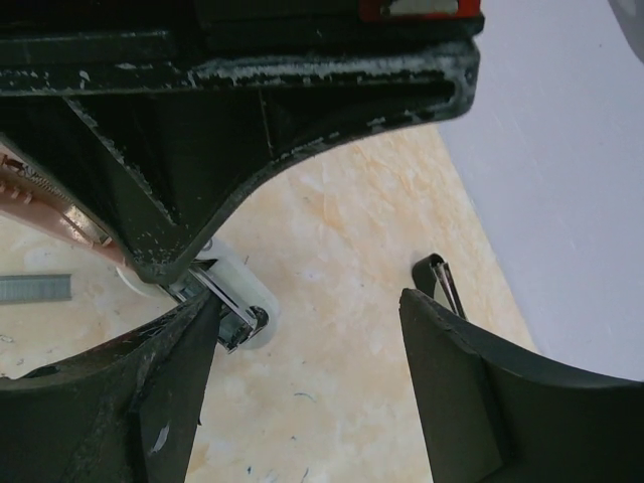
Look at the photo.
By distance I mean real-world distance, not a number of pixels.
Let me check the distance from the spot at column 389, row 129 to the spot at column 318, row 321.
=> About 9.6 inches.
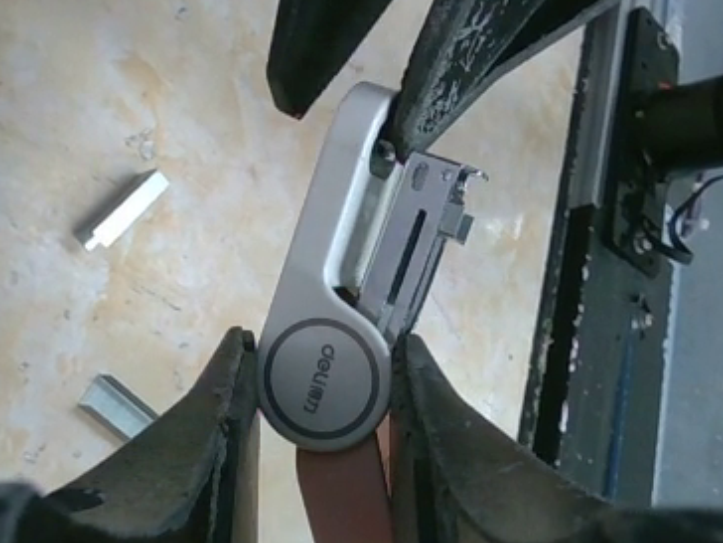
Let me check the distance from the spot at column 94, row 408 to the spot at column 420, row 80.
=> About 7.0 inches.
